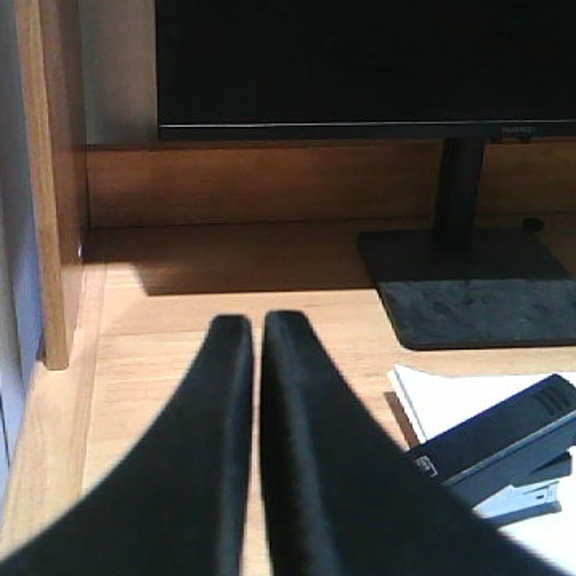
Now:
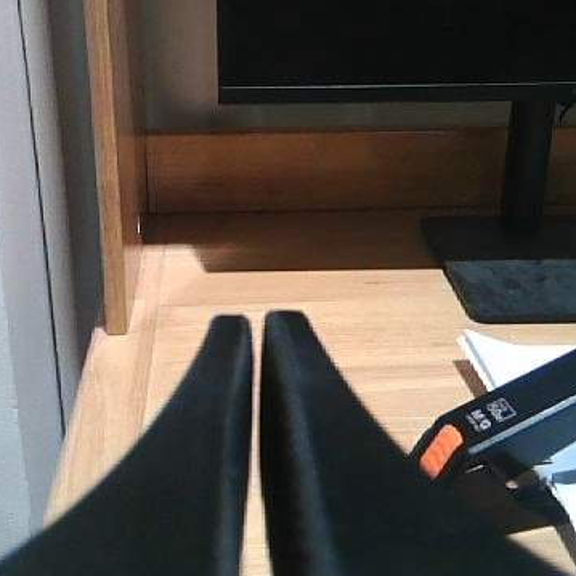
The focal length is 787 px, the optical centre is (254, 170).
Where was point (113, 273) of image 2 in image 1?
[52, 312]
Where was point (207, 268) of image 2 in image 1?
[149, 291]
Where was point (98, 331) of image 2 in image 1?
[38, 365]
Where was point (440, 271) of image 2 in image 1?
[375, 292]
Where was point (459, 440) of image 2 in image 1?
hidden
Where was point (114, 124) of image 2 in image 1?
[52, 169]
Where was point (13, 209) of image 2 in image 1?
out of view
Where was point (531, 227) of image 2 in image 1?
[462, 244]
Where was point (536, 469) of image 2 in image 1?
hidden
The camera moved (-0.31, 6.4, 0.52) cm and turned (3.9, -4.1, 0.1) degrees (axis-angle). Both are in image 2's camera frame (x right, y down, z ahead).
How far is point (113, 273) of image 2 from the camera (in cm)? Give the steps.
Same point in image 1: (52, 312)
Lens distortion: small
Corrected for the turn = (52, 312) rotated by (-3.9, 4.1, -0.1) degrees = (109, 366)
Parallax in y = 366 − 273 = 93 px
Pixels from centre = 366 − 170 = 196 px
Depth = (focal length × move down − pixels from centre × move ahead) ÷ parallax = (787 × 6.4 − 196 × 0.52) ÷ 93 = (5036.8 − 101.92) ÷ 93 = 4934.88 ÷ 93 = 53.1 cm
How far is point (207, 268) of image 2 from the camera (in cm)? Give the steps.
Same point in image 1: (149, 291)
Lens distortion: small
Corrected for the turn = (149, 291) rotated by (-3.9, 4.1, -0.1) degrees = (205, 346)
Parallax in y = 346 − 268 = 78 px
Pixels from centre = 346 − 170 = 176 px
Depth = (focal length × move down − pixels from centre × move ahead) ÷ parallax = (787 × 6.4 − 176 × 0.52) ÷ 78 = (5036.8 − 91.52) ÷ 78 = 4945.28 ÷ 78 = 63.4 cm
